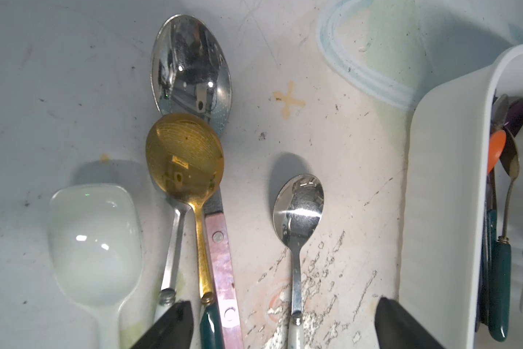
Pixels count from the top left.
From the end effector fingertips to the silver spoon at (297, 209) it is 61 mm.
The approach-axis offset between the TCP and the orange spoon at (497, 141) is 127 mm.
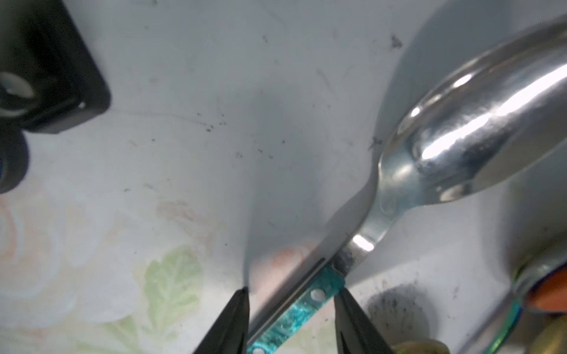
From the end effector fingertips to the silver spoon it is 100 mm.
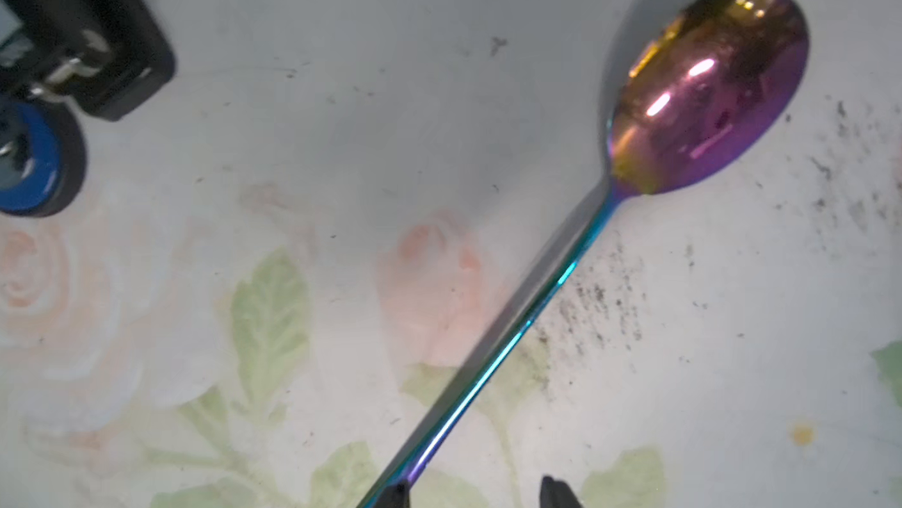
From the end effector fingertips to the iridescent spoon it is 110 mm.
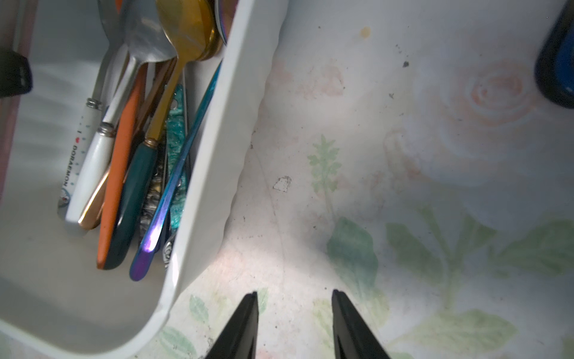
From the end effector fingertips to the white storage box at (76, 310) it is 110 mm.
